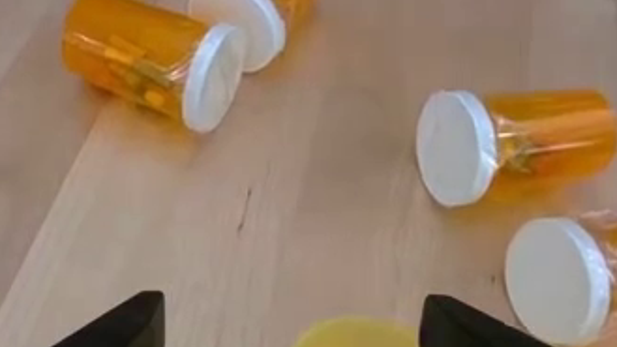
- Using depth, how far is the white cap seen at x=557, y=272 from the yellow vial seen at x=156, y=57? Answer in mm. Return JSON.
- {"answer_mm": 171}
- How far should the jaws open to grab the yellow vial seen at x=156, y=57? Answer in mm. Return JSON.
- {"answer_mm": 39}
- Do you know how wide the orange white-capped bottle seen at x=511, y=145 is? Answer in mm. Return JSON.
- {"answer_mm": 41}
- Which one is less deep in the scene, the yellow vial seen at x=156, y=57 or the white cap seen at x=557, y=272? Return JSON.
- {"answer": "white cap"}
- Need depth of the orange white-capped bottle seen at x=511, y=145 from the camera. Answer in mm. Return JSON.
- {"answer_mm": 231}
